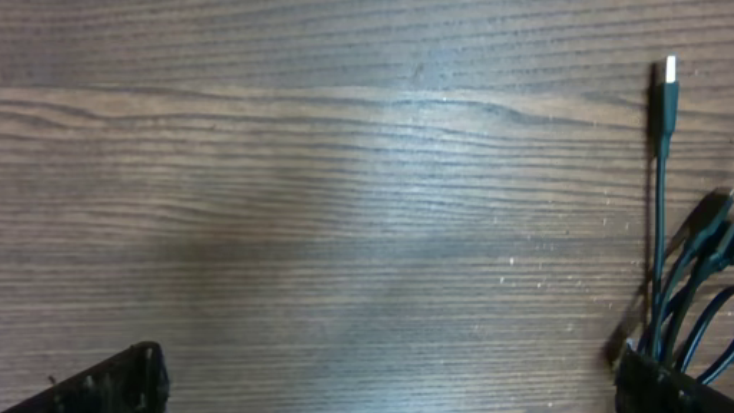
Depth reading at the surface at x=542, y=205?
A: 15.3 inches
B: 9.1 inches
B
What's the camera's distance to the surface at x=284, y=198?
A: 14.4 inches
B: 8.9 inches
B
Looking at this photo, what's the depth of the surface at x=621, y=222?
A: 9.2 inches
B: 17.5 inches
A
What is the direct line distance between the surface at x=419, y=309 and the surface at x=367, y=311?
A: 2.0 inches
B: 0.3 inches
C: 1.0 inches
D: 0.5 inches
C
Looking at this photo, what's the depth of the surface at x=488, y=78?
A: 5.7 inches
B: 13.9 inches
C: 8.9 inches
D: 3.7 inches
C
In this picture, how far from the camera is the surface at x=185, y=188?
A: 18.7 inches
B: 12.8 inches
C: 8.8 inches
C
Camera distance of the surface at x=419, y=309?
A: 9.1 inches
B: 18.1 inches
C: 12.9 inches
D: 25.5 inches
A
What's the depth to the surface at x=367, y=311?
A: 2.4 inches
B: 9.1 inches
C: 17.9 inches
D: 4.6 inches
B
